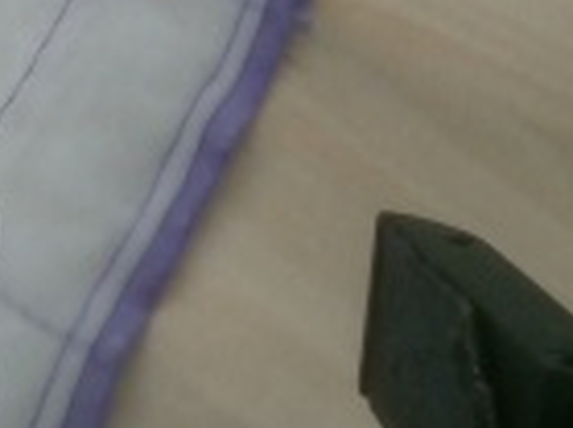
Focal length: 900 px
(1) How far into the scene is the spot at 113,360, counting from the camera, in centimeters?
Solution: 14.6 centimeters.
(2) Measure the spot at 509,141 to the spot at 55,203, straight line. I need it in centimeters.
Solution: 8.5 centimeters.
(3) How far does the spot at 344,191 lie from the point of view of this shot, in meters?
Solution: 0.168 meters.
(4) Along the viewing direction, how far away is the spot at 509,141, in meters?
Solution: 0.178 meters.
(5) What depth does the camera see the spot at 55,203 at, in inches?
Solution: 6.2 inches.
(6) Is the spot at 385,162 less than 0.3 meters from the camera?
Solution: Yes.
